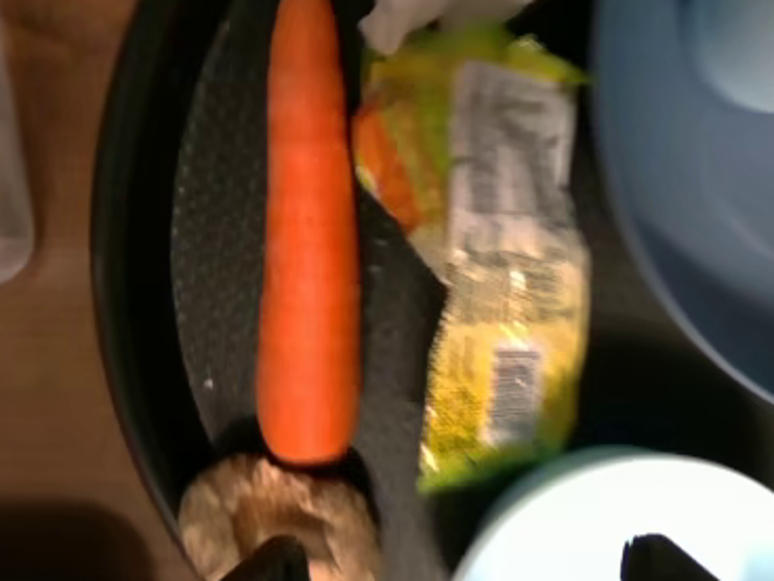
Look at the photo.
Prompt: Which gripper side, right or left, should face the orange carrot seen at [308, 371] for a sideways push, as the camera sees it?
Response: left

Prompt: Gripper shoves the orange carrot sideways, camera view: which way does it go, left or right?
Response: left

